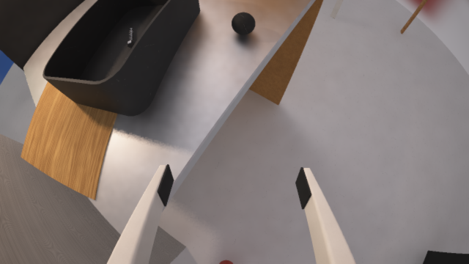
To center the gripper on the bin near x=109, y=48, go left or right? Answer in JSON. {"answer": "left"}
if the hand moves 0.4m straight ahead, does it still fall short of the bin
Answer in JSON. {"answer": false}
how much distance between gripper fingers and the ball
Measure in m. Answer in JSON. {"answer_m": 0.240}
